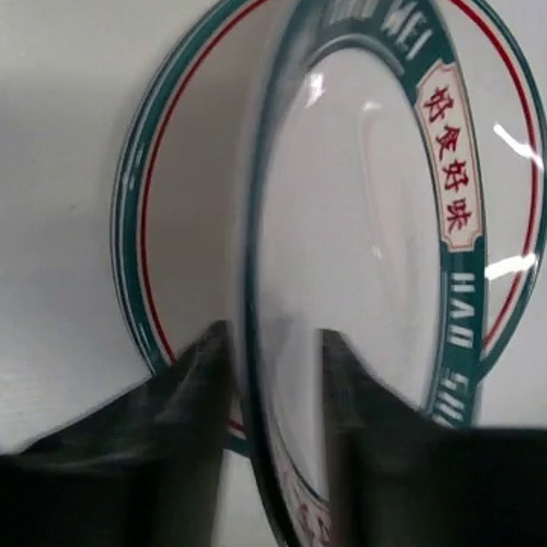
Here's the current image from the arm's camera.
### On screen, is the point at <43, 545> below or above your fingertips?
The point at <43, 545> appears below the fingertips in the shot.

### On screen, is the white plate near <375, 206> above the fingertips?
Yes.

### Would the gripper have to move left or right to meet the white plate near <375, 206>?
My answer: right.

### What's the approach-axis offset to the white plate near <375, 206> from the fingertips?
10.0 centimetres.

